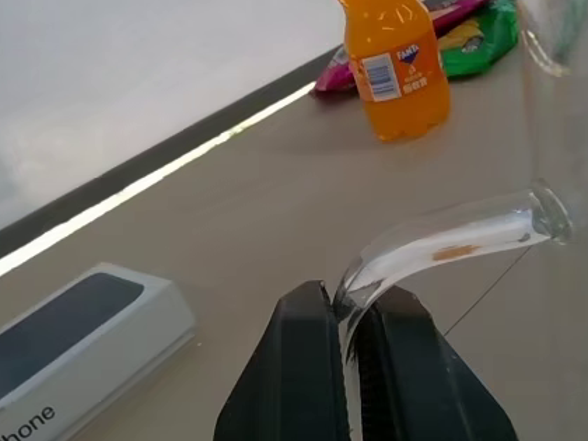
What is the true 3D distance from the surface at (409, 13) to the surface at (165, 366) in cm? -> Around 28.5cm, point to point.
Between the surface at (81, 413) and the surface at (409, 13), which is further from where the shot was taken? -> The surface at (409, 13) is the more distant one.
Find the distance between the surface at (165, 366) and the camera. Use cm. -> Looks like 25.0cm.
How far away does the surface at (81, 157) sit from the point where this was shot in cm? -> It's about 66.1cm away.
How distant is the surface at (125, 381) from the surface at (137, 129) in cm? -> Looks like 51.1cm.
Which object, the surface at (125, 381) or the surface at (137, 129), has more distance to the camera? -> the surface at (137, 129)
